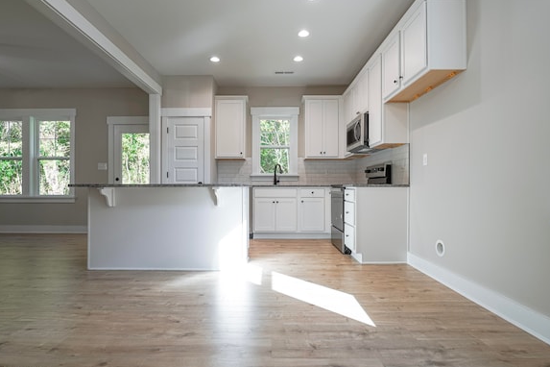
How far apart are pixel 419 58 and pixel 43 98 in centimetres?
630

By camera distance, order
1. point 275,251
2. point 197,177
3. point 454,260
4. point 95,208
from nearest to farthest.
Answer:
point 454,260 → point 95,208 → point 275,251 → point 197,177

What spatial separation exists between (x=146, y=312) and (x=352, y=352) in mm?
1298

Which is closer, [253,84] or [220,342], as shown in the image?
[220,342]

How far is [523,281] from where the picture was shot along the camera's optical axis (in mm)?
1816

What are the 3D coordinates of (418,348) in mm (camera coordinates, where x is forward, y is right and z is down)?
(1542, 723, 830)

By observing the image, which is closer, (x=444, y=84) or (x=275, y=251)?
(x=444, y=84)

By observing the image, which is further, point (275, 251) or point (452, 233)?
point (275, 251)

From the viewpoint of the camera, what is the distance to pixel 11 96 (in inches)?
218

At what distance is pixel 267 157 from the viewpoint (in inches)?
216

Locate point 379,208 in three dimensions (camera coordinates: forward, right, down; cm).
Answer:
(334, 114, 28)

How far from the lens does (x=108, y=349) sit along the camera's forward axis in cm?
149

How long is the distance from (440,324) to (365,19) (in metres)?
3.02

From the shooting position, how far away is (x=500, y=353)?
4.95 feet

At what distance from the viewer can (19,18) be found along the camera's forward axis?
3267mm

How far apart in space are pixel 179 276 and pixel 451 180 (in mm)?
2518

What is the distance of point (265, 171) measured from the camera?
549cm

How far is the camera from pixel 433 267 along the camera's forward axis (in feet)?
9.15

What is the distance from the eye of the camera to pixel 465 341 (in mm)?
1620

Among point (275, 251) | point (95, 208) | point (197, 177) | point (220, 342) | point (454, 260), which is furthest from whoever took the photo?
point (197, 177)

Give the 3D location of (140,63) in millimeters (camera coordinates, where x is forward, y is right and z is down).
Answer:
(4156, -1858, -1648)

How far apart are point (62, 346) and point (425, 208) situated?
2.99 metres

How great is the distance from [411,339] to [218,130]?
4.27 meters
